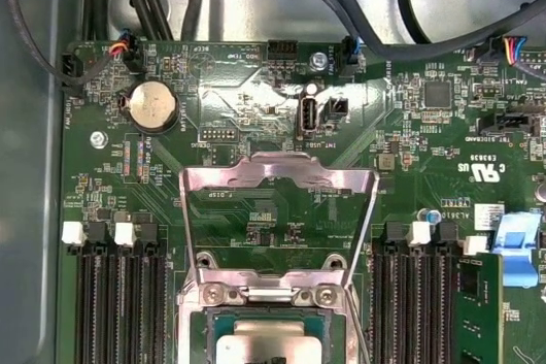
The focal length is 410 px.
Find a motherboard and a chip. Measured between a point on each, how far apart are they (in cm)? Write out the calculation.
Motherboard: pixel (186, 269), depth ≈ 17.3 cm
Chip: pixel (436, 91), depth ≈ 17.6 cm
Gap across the image ≈ 13.2 cm
Depth gap = 17.6 − 17.3 = 0.3 cm
Straight-line distance = √(gap across the image² + depth gap²) = √(13.2² + 0.3²) = 13.2 cm
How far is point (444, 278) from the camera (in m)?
0.168
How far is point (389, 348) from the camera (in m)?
0.169
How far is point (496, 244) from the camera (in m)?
0.169
